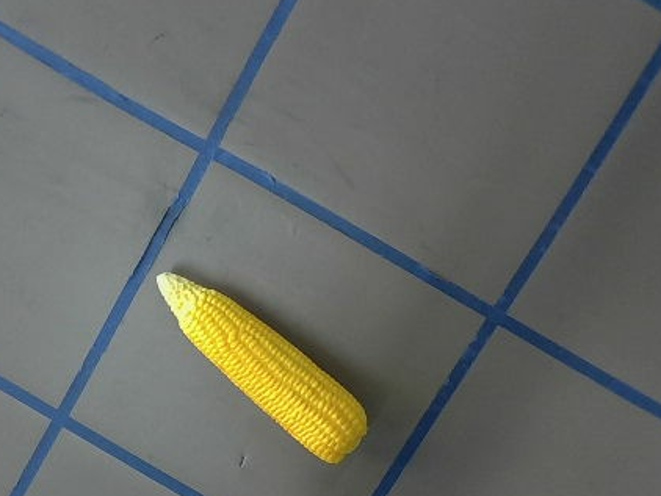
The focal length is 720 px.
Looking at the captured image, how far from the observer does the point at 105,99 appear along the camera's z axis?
51.9 centimetres

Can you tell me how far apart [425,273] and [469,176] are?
7.6 cm

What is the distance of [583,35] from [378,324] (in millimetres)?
245

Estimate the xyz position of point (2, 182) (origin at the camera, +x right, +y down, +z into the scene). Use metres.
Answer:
(-0.244, -0.049, 0.526)

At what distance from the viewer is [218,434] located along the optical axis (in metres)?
0.545

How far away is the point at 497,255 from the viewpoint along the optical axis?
0.528 meters

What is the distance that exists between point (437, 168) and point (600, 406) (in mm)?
211

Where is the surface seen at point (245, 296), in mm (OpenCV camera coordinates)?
(-63, 36, 533)

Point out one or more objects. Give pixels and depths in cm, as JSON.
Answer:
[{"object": "corn", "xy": [263, 373], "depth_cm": 49.2}]

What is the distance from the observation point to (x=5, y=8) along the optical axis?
0.513 metres

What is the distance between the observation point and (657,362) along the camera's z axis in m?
0.534

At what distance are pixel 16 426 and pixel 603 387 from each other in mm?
443

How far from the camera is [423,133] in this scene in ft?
1.704

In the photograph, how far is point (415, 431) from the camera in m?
0.542

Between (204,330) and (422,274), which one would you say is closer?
(204,330)

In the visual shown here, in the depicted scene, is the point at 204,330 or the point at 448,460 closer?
the point at 204,330

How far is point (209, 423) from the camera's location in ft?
1.785
